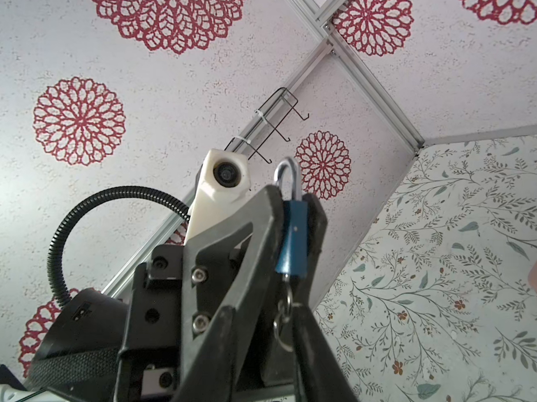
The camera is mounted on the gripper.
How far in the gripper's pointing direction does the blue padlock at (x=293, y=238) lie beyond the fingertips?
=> 2.0 cm
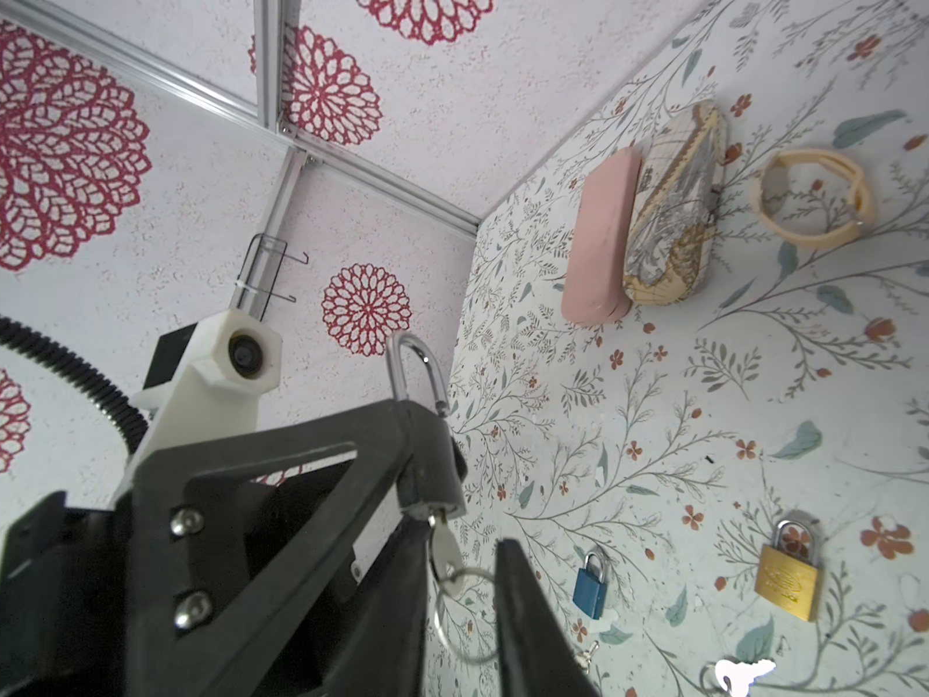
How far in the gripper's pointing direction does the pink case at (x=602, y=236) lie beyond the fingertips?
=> 31.2 cm
